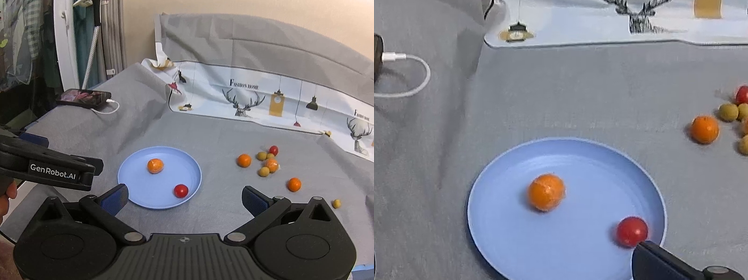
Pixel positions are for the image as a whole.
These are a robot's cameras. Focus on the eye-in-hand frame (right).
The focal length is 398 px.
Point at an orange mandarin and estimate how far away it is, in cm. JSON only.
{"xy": [547, 193], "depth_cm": 39.0}
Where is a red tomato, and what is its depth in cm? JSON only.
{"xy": [631, 232], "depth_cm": 36.1}
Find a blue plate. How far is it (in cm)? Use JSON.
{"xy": [517, 261], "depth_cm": 35.9}
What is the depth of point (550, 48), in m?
0.648
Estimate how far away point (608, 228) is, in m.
0.387
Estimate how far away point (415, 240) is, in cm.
31.8
